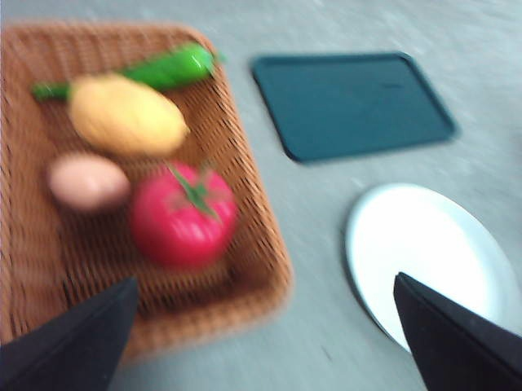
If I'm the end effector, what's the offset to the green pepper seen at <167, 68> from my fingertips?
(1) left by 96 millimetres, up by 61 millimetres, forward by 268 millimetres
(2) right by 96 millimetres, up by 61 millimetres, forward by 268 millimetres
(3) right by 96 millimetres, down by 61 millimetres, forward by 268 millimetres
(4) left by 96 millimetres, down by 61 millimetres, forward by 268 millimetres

1

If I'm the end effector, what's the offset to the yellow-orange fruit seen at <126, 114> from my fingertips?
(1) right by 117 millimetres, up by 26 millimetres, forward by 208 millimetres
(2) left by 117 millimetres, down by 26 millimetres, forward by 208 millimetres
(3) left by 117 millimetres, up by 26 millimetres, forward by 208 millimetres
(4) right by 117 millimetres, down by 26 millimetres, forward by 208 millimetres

3

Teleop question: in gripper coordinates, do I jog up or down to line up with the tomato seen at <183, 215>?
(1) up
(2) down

2

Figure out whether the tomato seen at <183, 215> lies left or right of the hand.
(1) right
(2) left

2

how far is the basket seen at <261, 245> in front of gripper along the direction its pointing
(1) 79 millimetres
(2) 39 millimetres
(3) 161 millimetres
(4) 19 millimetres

3

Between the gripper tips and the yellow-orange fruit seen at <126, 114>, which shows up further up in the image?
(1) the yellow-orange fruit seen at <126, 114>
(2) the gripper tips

1

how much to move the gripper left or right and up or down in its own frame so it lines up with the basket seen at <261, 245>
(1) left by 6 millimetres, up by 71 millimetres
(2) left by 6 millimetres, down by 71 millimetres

2

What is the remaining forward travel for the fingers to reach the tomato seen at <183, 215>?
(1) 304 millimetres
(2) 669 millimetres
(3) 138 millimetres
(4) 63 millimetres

3

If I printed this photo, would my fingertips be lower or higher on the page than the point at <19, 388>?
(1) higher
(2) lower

1

